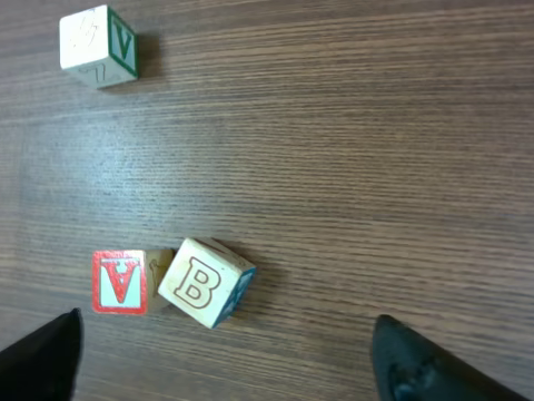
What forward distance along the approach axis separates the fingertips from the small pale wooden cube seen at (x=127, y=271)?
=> Close to 0.068 metres.
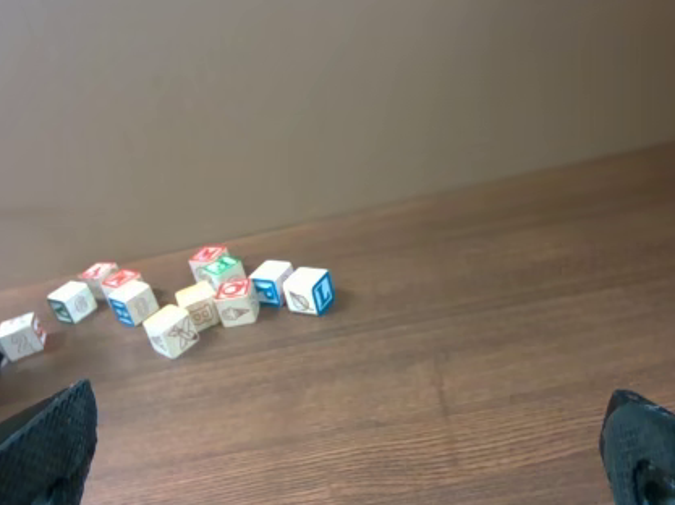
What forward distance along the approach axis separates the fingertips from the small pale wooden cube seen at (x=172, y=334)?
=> Close to 0.287 metres.
